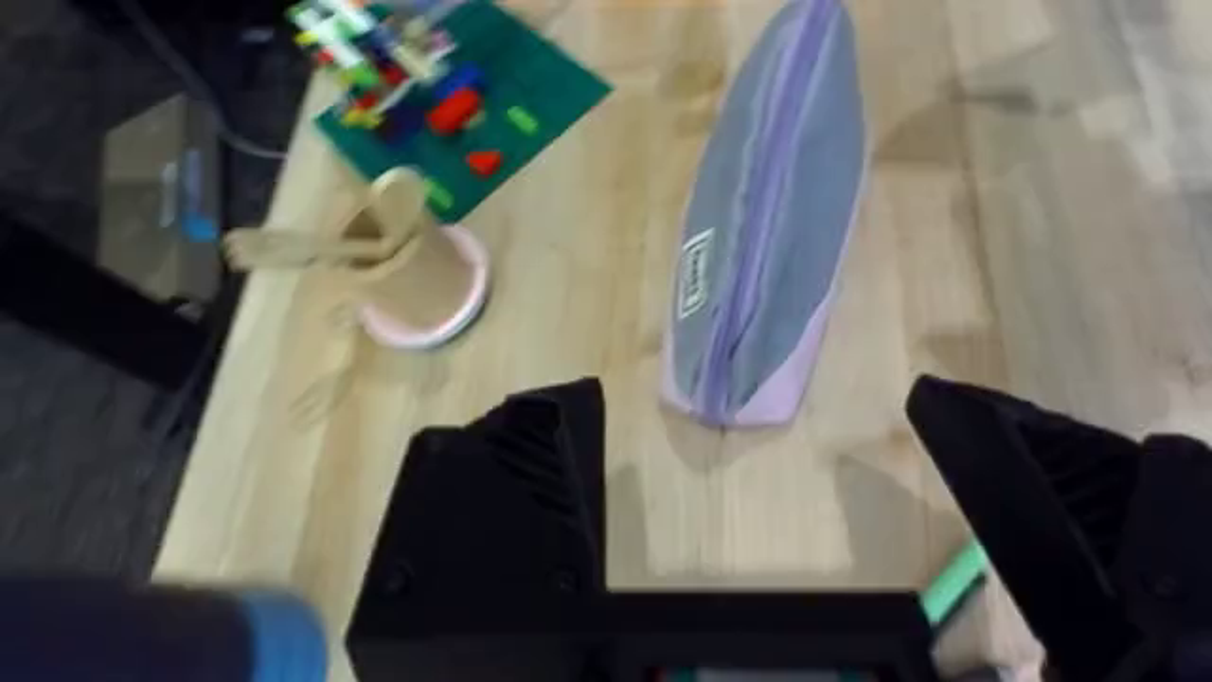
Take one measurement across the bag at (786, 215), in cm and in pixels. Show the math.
Physical size ≈ 8.2 cm
Opposite edges: (692, 192), (850, 231)
Size in pixels = sqrt((850 - 692)^2 + (231 - 192)^2) = 163 px
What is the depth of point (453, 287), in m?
0.387
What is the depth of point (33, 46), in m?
2.244
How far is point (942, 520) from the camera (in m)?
0.313
